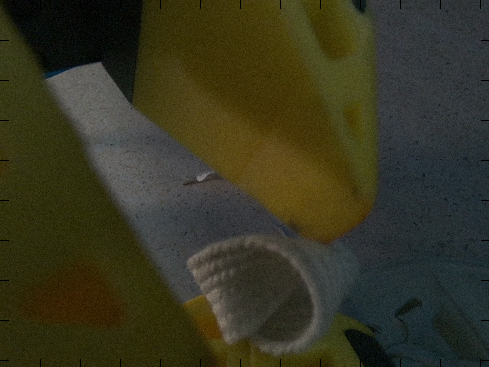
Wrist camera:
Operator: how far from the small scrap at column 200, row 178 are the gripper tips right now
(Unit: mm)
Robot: 206 mm
